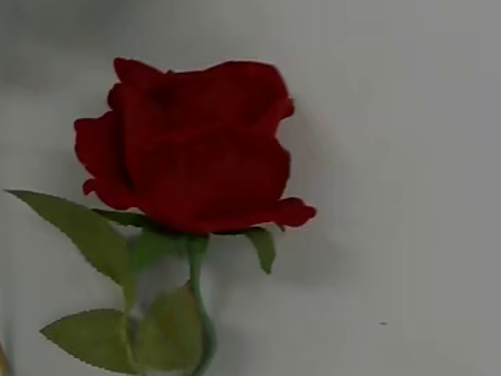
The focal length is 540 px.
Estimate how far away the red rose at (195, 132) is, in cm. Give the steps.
Real size ≈ 6.0 cm
Edge pixels: (194, 232), (197, 70)
Apparent size = sqrt((197 - 194)^2 + (232 - 70)^2) = 162 px
Distance from the camera = focal length * real size / apparent size = 540 * 6.0 / 162 = 20.0 cm
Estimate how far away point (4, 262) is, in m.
0.262
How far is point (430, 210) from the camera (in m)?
0.230
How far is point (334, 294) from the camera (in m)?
0.241
